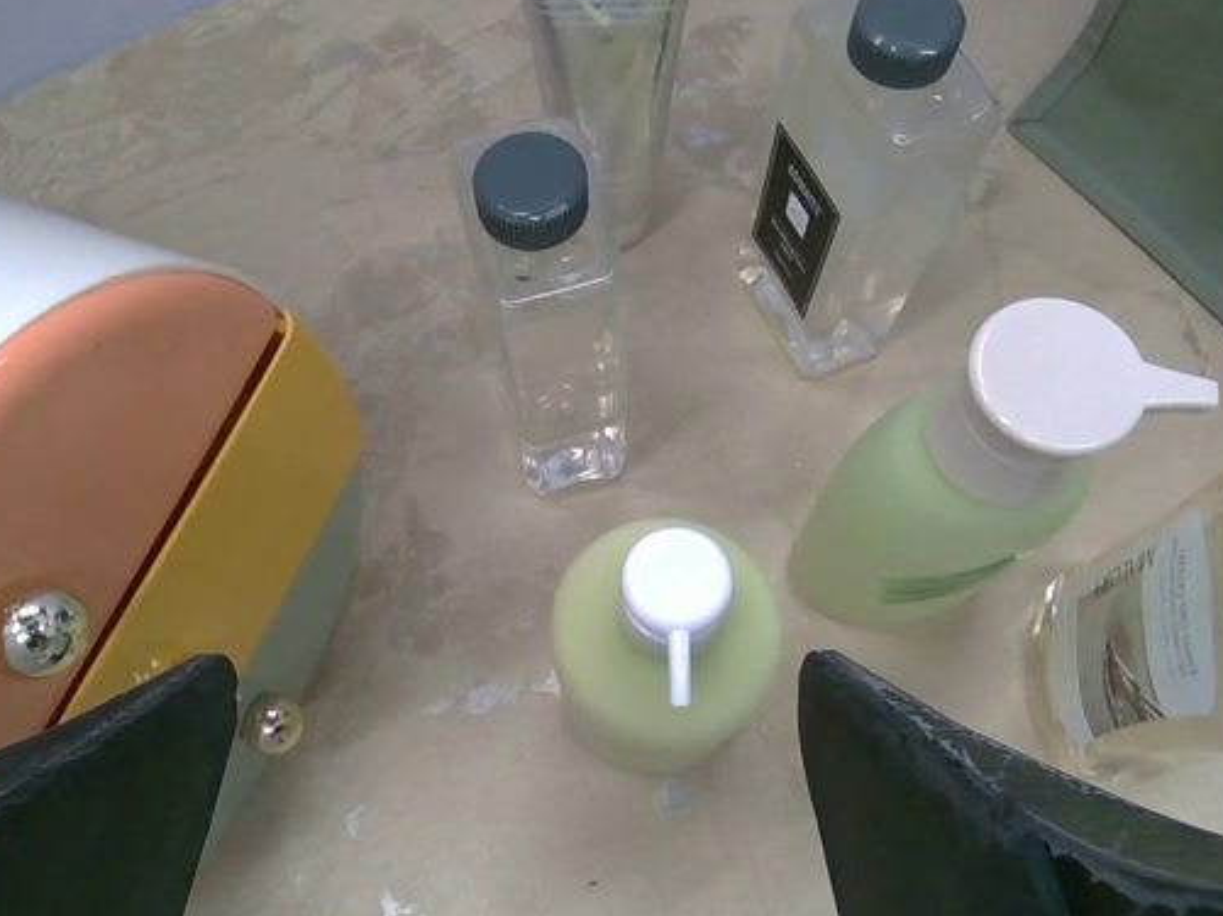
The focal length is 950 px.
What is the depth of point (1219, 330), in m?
0.459
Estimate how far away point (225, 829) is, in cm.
40.2
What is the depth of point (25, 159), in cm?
52.9
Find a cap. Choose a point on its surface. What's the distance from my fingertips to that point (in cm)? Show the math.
Where the fingertips would meet: at (513, 676), depth ≈ 14.8 cm
Cap: at (909, 20), depth ≈ 30.2 cm
Forward = object depth − fingertip depth = 30.2 − 14.8 = 15.4 cm
Right of the fingertips ≈ 11.8 cm
Down from the fingertips ≈ -18.4 cm
Total distance = √(forward² + right² + down²) = √(15.4² + 11.8² + (-18.4)²) = 26.7 cm
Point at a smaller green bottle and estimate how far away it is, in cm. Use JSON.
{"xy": [975, 470], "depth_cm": 27.9}
